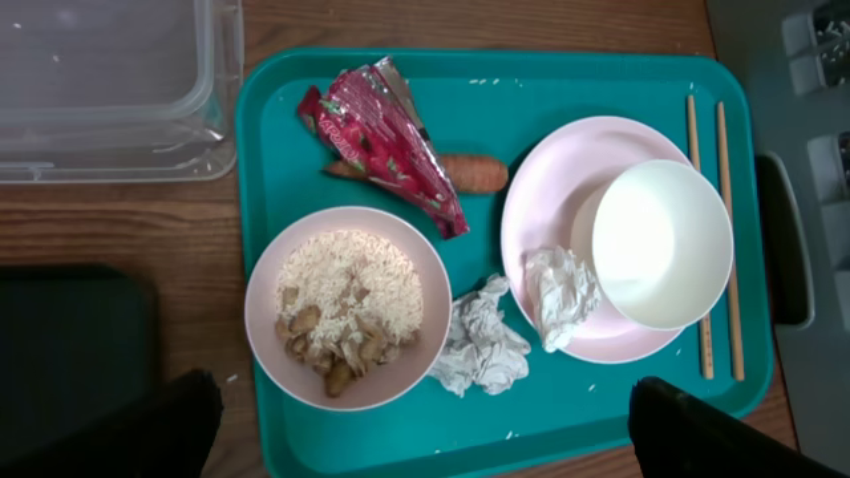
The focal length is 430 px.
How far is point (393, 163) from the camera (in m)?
0.270
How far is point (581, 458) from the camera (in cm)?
33.8
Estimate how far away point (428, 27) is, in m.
0.319
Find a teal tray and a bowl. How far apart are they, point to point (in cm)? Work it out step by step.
Teal tray: pixel (438, 433), depth ≈ 30.9 cm
Bowl: pixel (393, 377), depth ≈ 27.1 cm
Gap across the image ≈ 6.0 cm
Depth gap = 30.9 - 27.1 = 3.8 cm
Straight-line distance = √(gap across the image² + depth gap²) = √(6.0² + 3.8²) = 7.1 cm
